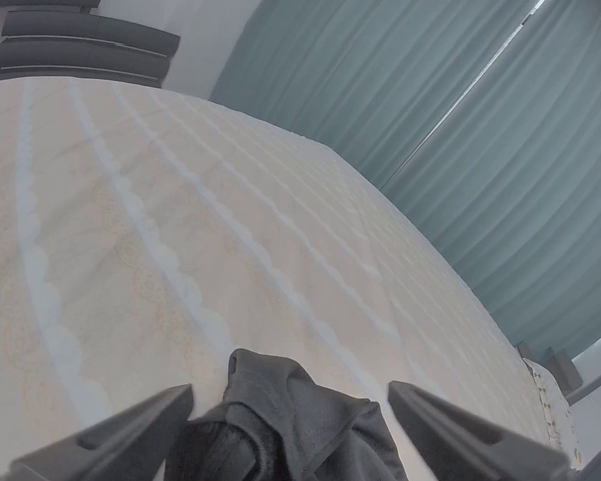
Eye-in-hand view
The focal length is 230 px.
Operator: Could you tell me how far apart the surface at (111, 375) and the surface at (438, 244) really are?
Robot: Approximately 142.1 centimeters.
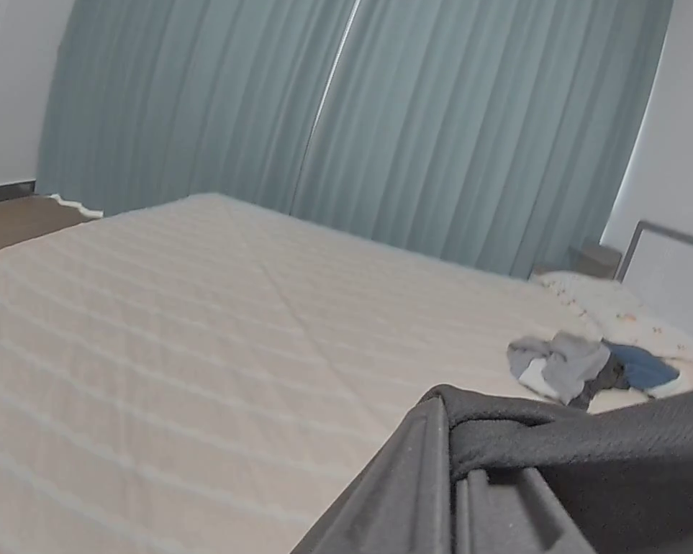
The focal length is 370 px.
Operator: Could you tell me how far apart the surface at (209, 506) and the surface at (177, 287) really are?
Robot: Approximately 49.6 centimeters.
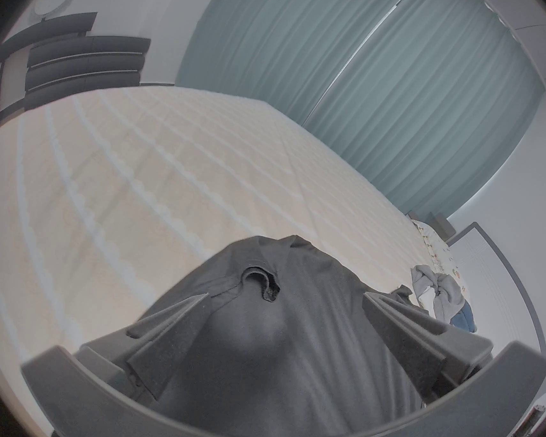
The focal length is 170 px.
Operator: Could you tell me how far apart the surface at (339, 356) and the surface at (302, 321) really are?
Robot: Approximately 7.1 centimeters.
